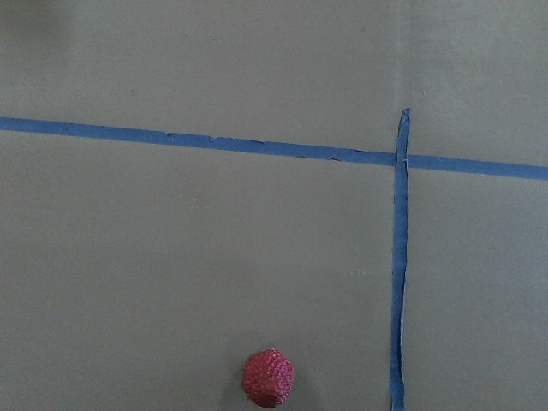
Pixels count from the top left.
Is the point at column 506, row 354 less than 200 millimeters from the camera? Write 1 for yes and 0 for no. 0
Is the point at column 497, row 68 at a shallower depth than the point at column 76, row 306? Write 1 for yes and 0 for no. 0
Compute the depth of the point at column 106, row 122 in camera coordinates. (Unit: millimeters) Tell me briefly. About 282 millimeters from the camera.
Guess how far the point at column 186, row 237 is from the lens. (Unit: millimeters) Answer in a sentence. The depth is 265 millimeters.
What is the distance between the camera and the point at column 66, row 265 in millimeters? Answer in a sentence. It's roughly 260 millimeters from the lens.
